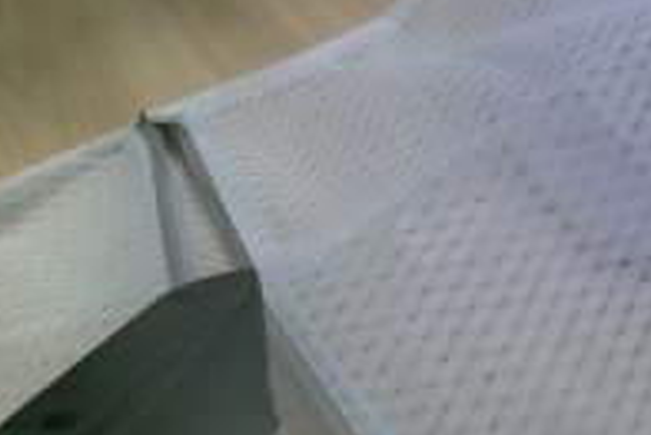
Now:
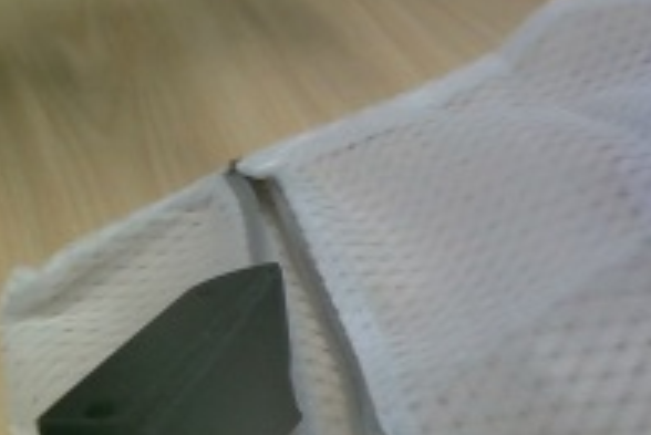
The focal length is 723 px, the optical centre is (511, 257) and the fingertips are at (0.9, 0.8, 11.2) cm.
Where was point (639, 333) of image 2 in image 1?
[484, 209]
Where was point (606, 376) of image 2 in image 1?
[454, 244]
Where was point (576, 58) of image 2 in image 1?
[455, 15]
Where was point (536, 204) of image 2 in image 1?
[411, 128]
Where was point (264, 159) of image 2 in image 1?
[171, 109]
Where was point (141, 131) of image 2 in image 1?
[57, 95]
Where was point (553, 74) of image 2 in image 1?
[435, 30]
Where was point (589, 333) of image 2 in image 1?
[442, 211]
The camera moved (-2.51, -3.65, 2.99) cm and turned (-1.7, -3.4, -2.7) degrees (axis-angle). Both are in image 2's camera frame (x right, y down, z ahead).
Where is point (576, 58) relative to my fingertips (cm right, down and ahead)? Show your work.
Same point in image 1: (455, 15)
Lens distortion: small
Corrected for the turn = (455, 15) rotated by (1.7, 3.4, 2.7) degrees = (510, -10)
Disparity in y = -10 - 58 = -68 px
Pixels from centre = -10 - 257 = -267 px
Depth = (focal length * move down - pixels from centre * move ahead) / disparity = (723 * (-3.65) - (-267) * 2.99) / (-68) = (-2638.95 - (-798.33)) / (-68) = -1840.62 / (-68) = 27.1 cm
Right of the camera = (x - centre x) * depth / focal length = (576 - 511) * 27.1 / 723 = 2.4 cm
Down from the camera = (y - centre y) * depth / focal length = (58 - 257) * 27.1 / 723 = -7.5 cm
Offset = (right, down, depth) - fingertips = (2.4, -7.5, 27.1) - (0.9, 0.8, 11.2) = (1.5, -8.3, 15.9) cm
Between the fingers? no
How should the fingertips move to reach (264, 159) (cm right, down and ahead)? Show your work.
Same point in image 1: (171, 109)
Lens distortion: small
Corrected for the turn = (171, 109) rotated by (1.7, 3.4, 2.7) degrees = (228, 76)
Disparity in y = 76 - 159 = -83 px
Pixels from centre = 76 - 257 = -181 px
Depth = (focal length * move down - pixels from centre * move ahead) / disparity = (723 * (-3.65) - (-181) * 2.99) / (-83) = (-2638.95 - (-541.19)) / (-83) = -2097.76 / (-83) = 25.3 cm
Right of the camera = (x - centre x) * depth / focal length = (264 - 511) * 25.3 / 723 = -8.6 cm
Down from the camera = (y - centre y) * depth / focal length = (159 - 257) * 25.3 / 723 = -3.4 cm
Offset = (right, down, depth) - fingertips = (-8.6, -3.4, 25.3) - (0.9, 0.8, 11.2) = (-9.5, -4.2, 14.1) cm
Between the fingers? no
